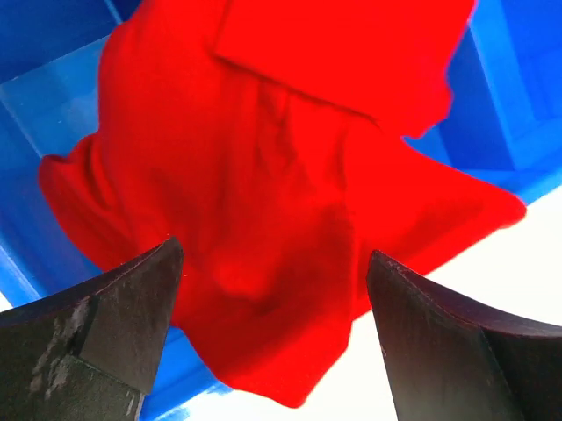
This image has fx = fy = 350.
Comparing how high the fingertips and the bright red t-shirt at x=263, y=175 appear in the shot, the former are lower.
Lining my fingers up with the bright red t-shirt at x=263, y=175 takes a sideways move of 0.003 metres to the left.
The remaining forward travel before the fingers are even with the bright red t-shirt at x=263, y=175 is 0.038 metres.
